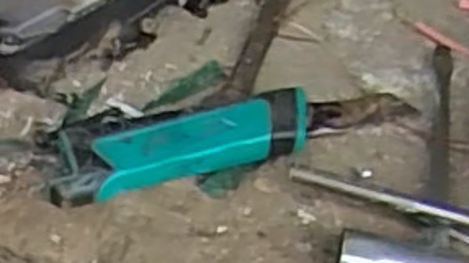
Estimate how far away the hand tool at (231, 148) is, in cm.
45.5
